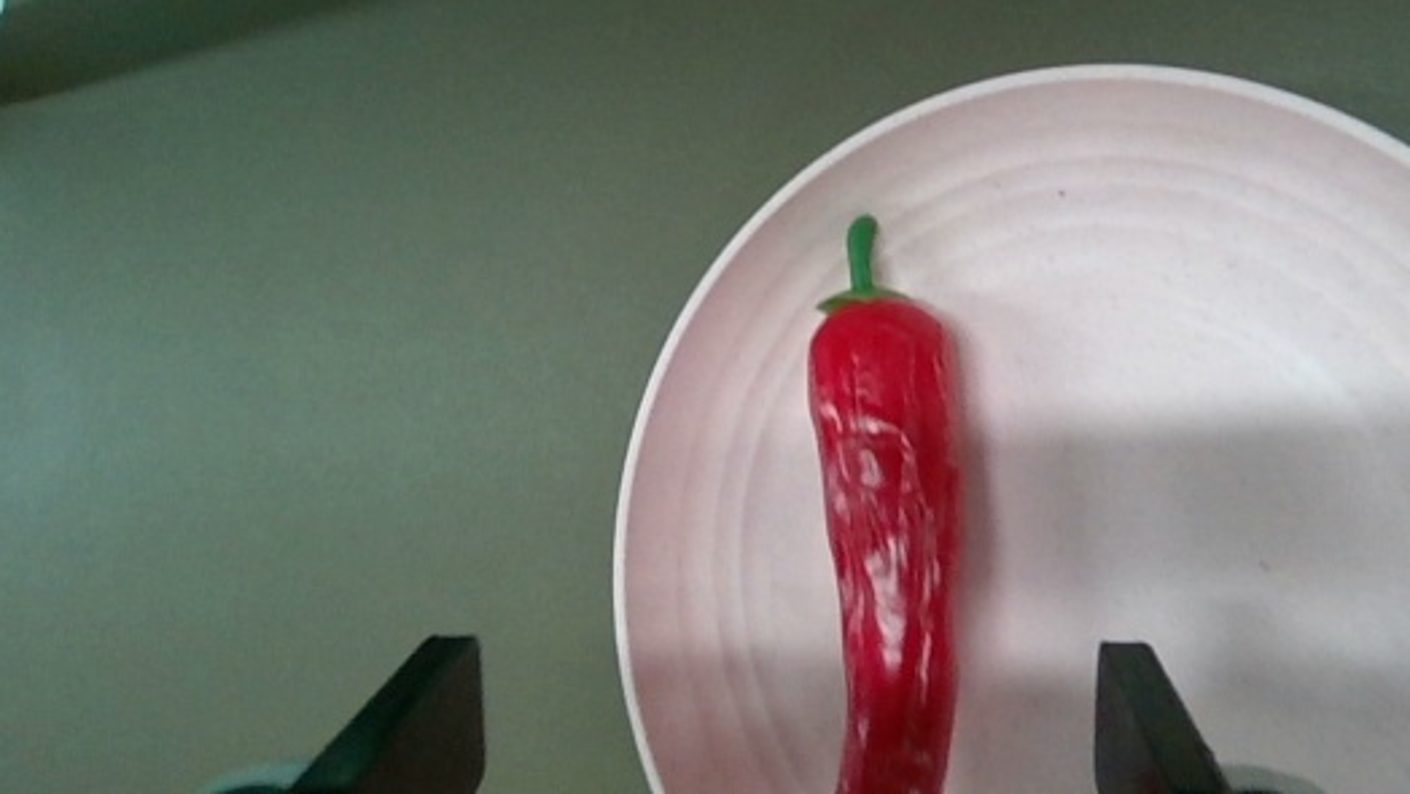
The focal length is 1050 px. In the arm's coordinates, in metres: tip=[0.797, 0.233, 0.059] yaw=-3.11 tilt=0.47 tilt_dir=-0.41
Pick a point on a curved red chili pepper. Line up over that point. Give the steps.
Curved red chili pepper: pixel (892, 553)
Going straight down, the gripper lands at: (891, 609)
Offset right in the picture: about 0.000 m
Offset up in the picture: about 0.011 m
Picture right, in the arm's axes = (cos(yaw), sin(yaw)) = (cos(-3.11), sin(-3.11)) = (-1.000, -0.032)
Picture up, in the arm's axes = (-sin(yaw), cos(yaw)) = (0.032, -1.000)
Move = offset right * picture right + offset up * picture up = 0.000 * (-1.000, -0.032) + 0.011 * (0.032, -1.000) = (0.000, -0.011) m
Target = tip + move = (0.797, 0.233) + (0.000, -0.011) = (0.797, 0.222) m
Distance to move = sqrt(0.000^2 + (-0.011)^2) = 0.011 m
Lined up already (within 0.02 m)? 0.011 < 0.02, so yes
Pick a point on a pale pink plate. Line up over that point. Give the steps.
Pale pink plate: pixel (1282, 421)
Going straight down, the gripper lands at: (891, 609)
Offset right in the picture: about 0.070 m
Offset up in the picture: about 0.035 m
Picture right, in the arm's axes = (cos(yaw), sin(yaw)) = (cos(-3.11), sin(-3.11)) = (-1.000, -0.032)
Picture up, in the arm's axes = (-sin(yaw), cos(yaw)) = (0.032, -1.000)
Move = offset right * picture right + offset up * picture up = 0.070 * (-1.000, -0.032) + 0.035 * (0.032, -1.000) = (-0.069, -0.037) m
Target = tip + move = (0.797, 0.233) + (-0.069, -0.037) = (0.728, 0.196) m
Distance to move = sqrt((-0.069)^2 + (-0.037)^2) = 0.078 m
Lined up already (within 0.02 m)? 0.078 >= 0.02, so no
